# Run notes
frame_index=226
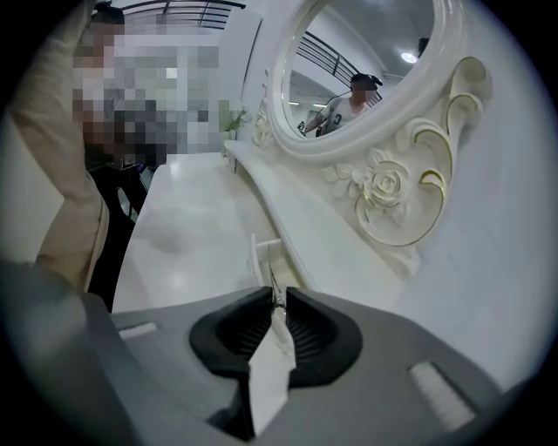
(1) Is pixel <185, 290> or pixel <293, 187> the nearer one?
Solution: Pixel <185, 290>.
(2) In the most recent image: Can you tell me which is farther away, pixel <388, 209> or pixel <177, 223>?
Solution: Pixel <177, 223>.
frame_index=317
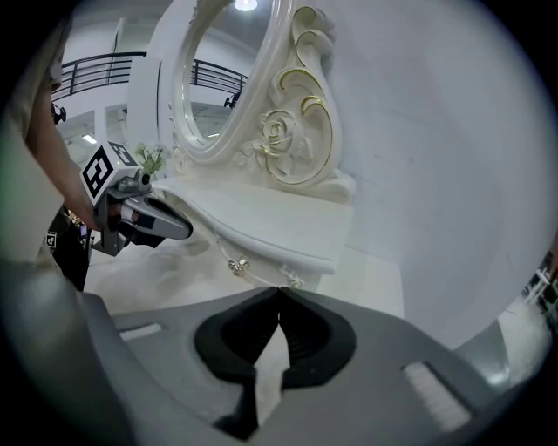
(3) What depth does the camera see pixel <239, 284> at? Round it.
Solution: 17 centimeters.
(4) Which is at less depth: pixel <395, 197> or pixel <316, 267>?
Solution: Pixel <316, 267>.
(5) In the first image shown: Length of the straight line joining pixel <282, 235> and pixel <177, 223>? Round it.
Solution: 25 centimeters.
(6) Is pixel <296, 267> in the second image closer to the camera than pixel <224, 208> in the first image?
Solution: Yes.
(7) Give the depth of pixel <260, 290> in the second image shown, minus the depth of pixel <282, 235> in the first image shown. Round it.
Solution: -8 centimeters.
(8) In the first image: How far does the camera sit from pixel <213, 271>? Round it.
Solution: 21 centimeters.
